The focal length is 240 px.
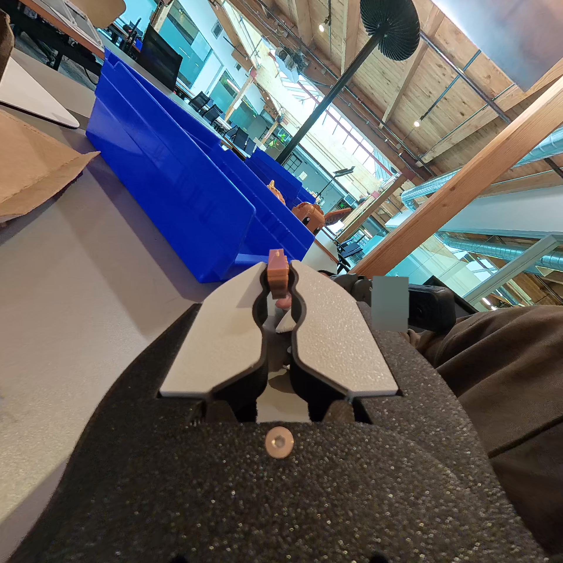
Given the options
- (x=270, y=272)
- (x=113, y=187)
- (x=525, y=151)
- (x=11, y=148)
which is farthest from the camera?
(x=525, y=151)

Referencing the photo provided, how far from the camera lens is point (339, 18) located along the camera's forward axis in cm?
407.1

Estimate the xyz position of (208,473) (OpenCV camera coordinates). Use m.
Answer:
(-0.014, 0.037, 0.045)

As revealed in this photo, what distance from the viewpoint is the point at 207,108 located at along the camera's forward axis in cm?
477.5

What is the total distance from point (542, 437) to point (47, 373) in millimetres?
373

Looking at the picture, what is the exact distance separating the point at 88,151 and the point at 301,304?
1.153 feet

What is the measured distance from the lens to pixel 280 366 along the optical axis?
247 millimetres

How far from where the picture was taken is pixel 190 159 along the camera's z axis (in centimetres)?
23.3

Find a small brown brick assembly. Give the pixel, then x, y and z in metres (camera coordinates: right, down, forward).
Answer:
(278, 274), at (-0.002, -0.003, 0.113)

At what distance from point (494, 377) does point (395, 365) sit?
31.0cm

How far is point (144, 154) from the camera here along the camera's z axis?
0.860ft

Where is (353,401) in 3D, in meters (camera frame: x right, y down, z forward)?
(0.019, 0.032, 0.062)

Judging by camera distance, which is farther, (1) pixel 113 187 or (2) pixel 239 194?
(1) pixel 113 187

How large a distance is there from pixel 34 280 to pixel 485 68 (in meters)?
4.524

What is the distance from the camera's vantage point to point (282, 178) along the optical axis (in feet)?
3.127

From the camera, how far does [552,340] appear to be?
26.5cm

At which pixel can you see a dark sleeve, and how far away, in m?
(502, 365), 0.288 m

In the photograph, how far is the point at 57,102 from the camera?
31.3 cm
